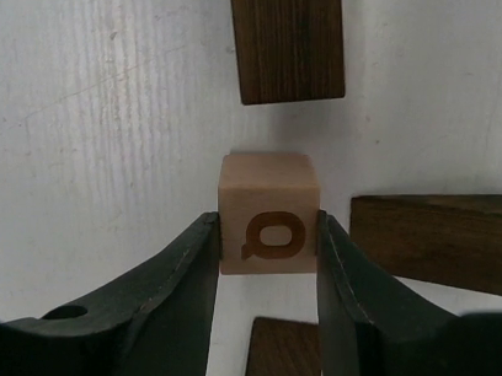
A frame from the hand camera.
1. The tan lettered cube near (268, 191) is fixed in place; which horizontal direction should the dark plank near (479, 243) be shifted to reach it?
Left
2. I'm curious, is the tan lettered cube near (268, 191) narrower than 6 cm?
Yes
